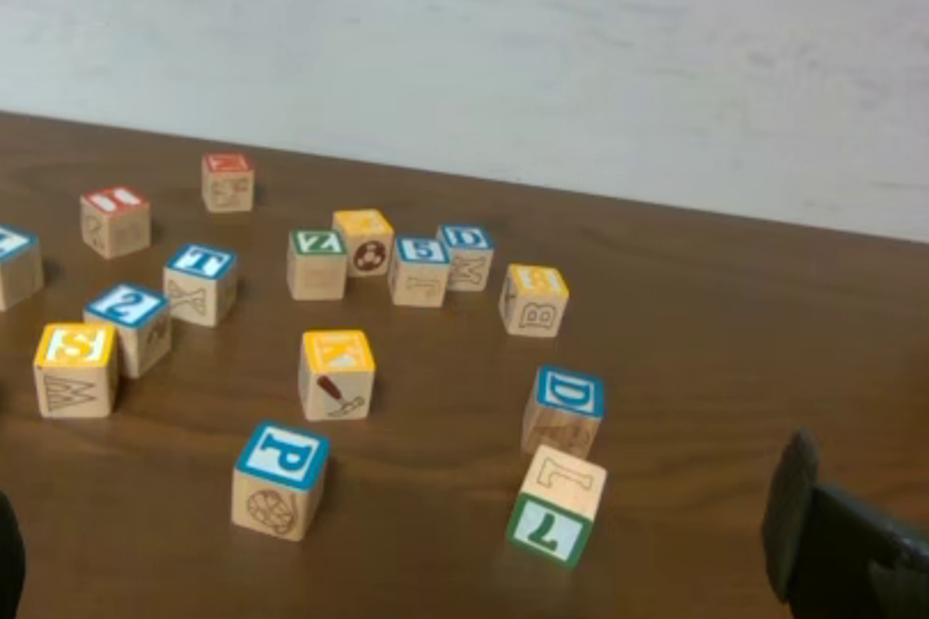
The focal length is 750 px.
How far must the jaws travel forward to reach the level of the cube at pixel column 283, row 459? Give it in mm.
About 158 millimetres, forward only.
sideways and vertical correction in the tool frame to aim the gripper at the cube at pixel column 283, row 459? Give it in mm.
Shift 42 millimetres left and 107 millimetres down.
